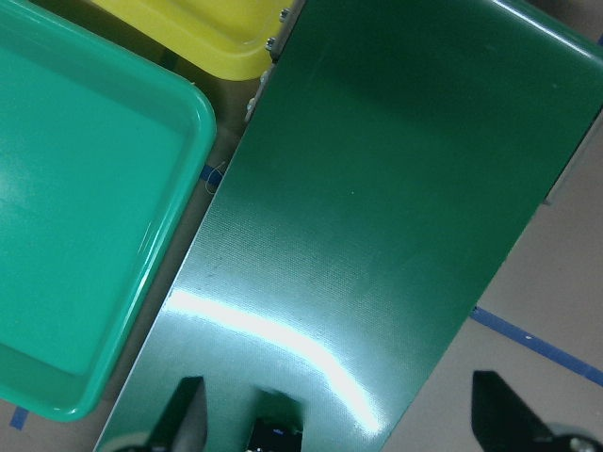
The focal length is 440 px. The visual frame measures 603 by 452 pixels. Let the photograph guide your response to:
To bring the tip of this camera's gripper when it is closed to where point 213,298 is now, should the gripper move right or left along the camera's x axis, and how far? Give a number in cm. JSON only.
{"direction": "left", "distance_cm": 6.1}

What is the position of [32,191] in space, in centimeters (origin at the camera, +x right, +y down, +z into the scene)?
(-18.5, -2.1, 29.2)

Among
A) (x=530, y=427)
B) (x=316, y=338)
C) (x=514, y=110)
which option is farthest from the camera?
(x=316, y=338)

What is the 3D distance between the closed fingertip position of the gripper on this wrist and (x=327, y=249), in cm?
8.4

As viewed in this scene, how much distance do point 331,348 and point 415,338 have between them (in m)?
0.047

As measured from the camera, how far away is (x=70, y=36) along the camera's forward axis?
9.83 inches

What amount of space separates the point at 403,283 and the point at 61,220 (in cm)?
23.0

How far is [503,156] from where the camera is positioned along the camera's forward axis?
216mm

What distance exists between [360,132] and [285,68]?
0.048 meters

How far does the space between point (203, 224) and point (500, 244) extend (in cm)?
15.5

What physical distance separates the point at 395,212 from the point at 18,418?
328 millimetres

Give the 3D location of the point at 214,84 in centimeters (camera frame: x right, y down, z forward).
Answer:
(-5.9, -8.9, 27.7)

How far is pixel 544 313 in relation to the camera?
0.309 meters

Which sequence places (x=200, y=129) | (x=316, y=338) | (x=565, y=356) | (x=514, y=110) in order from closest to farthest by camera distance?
(x=514, y=110) < (x=316, y=338) < (x=200, y=129) < (x=565, y=356)

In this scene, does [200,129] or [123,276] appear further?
[123,276]

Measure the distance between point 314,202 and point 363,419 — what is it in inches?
5.06

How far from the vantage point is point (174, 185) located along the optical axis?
10.70 inches

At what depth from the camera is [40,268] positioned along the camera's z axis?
304 mm

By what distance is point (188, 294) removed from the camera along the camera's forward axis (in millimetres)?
236

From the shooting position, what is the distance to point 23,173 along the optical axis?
289mm

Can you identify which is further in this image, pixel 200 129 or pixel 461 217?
pixel 200 129

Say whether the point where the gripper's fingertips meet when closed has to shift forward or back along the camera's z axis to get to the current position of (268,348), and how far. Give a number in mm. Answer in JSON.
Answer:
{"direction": "forward", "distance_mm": 82}

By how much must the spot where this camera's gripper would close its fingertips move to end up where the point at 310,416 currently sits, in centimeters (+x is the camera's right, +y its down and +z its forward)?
(-0.9, 5.1, 9.0)

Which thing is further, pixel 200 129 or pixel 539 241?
pixel 539 241

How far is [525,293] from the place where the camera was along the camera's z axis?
0.306 metres

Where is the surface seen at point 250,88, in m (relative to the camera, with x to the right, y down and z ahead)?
(-0.036, -0.086, 0.278)

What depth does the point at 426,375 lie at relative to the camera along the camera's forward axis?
24.2cm
